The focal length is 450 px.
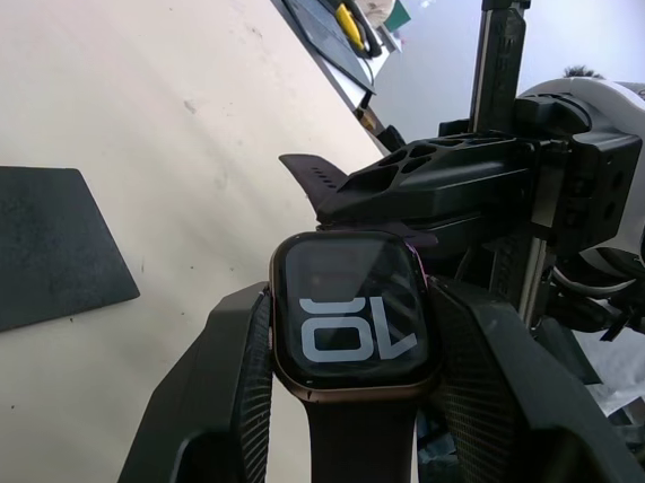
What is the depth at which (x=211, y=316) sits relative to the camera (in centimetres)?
8.0

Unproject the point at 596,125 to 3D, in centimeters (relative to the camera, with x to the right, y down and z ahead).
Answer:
(8.1, -3.4, 13.1)

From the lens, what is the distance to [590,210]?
0.388 feet

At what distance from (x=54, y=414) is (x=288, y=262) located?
0.352ft

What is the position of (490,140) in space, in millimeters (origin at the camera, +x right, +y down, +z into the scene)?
(46, -27, 121)

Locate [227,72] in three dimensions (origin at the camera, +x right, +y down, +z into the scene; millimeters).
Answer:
(-78, -138, 366)

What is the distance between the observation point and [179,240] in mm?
231

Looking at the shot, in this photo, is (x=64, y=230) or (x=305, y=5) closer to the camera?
(x=64, y=230)

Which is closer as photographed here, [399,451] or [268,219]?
[399,451]

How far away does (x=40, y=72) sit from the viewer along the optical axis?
0.697 feet

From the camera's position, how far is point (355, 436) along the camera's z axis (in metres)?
0.088

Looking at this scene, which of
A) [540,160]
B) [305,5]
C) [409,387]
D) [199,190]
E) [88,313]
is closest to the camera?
[409,387]

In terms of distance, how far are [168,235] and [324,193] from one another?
0.125 m

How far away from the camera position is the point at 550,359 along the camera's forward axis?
2.51 inches

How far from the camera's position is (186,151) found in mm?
273

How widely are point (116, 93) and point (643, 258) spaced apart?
25.7cm

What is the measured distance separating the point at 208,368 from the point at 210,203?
0.212m

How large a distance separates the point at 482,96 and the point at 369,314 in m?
0.086

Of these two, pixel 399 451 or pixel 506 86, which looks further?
pixel 506 86

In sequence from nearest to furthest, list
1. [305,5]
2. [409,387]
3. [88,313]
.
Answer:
[409,387]
[88,313]
[305,5]

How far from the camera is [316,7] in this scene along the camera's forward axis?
0.778 metres

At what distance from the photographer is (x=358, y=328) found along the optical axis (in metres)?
0.088
